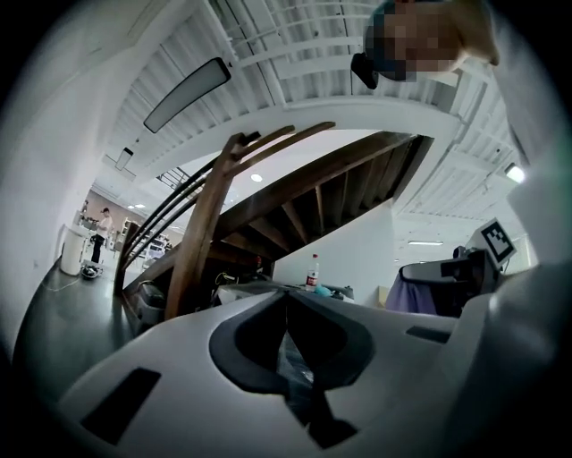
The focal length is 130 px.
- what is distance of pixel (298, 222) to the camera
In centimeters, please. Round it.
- Seen from the camera, pixel (298, 222) lies at a depth of 144 cm.
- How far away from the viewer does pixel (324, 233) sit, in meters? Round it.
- Looking through the camera, pixel (324, 233) is about 1.93 m away.
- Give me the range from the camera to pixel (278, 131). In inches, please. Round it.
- Pixel (278, 131) sits 42 in from the camera.
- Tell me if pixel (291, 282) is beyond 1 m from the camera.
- yep
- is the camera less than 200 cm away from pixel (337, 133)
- yep
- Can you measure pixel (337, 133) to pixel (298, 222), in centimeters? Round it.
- The vector from pixel (337, 133) to pixel (298, 222) has a length of 92 cm.
